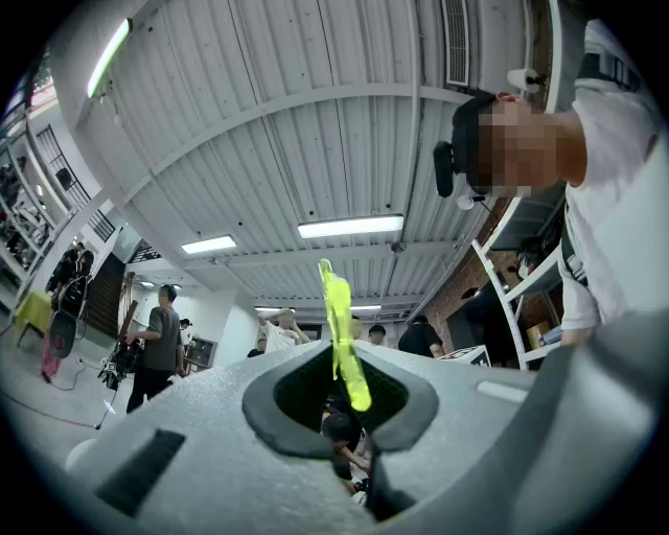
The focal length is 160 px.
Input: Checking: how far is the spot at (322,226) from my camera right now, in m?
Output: 1.761 m
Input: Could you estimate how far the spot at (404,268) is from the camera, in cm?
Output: 313.8 cm
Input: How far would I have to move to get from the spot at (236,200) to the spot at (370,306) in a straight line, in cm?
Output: 351.6 cm
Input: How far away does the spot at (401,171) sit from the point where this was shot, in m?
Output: 1.577 m
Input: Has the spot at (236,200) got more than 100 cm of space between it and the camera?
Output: yes
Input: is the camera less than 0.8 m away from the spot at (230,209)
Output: no
